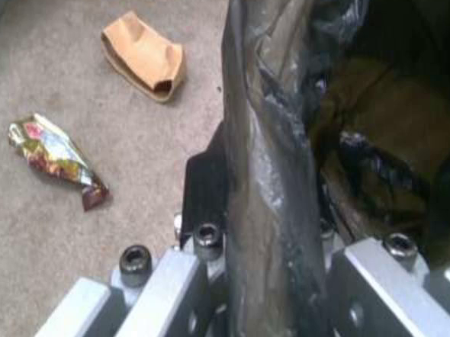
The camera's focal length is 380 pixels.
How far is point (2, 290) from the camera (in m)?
0.471
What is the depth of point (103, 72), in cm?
75.5
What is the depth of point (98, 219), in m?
0.543
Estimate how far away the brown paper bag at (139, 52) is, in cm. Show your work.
Actual span ≈ 18.3 cm
Edge pixels: (105, 28), (180, 81)
Span in pixels = √((180 - 105)² + (81 - 28)²) = 92 px
Depth = focal length · actual span / span in pixels = 380 · 18.3 / 92 = 75.6 cm
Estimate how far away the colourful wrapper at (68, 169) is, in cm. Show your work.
Actual span ≈ 18.6 cm
Edge pixels: (19, 120), (101, 202)
Span in pixels = √((101 - 19)² + (202 - 120)²) = 116 px
Depth = focal length · actual span / span in pixels = 380 · 18.6 / 116 = 60.9 cm
